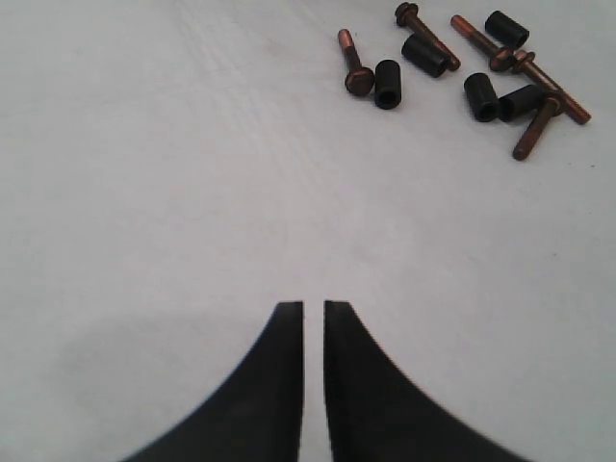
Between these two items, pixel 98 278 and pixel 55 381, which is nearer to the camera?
pixel 55 381

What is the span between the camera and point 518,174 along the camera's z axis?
29.2 centimetres

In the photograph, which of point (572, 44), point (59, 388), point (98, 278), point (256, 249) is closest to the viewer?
point (59, 388)

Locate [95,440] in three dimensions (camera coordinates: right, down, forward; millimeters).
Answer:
(-72, 78, 162)

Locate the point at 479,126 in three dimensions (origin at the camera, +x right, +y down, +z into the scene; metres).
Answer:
(0.113, -0.055, 0.316)

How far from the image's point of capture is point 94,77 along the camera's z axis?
0.279 metres

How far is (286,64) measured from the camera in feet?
1.057

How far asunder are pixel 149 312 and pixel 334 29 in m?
0.259

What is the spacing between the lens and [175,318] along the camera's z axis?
0.194m

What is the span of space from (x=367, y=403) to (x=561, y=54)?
0.415 meters

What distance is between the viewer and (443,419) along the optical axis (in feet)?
0.224

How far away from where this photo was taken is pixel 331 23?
366 millimetres

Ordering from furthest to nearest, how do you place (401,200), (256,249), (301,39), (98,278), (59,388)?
(301,39) > (401,200) > (256,249) > (98,278) > (59,388)

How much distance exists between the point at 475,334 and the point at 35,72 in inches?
10.75

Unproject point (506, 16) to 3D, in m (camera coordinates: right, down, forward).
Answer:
(0.161, -0.157, 0.389)

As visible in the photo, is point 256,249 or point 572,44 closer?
point 256,249

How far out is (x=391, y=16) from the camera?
0.390 m

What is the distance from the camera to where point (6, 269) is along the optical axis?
0.641 ft

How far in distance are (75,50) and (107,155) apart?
9.3cm

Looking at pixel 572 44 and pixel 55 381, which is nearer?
pixel 55 381

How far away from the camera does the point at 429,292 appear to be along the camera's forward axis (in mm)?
224

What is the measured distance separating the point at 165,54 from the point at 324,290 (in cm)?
19.0

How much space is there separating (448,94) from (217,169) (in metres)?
0.178
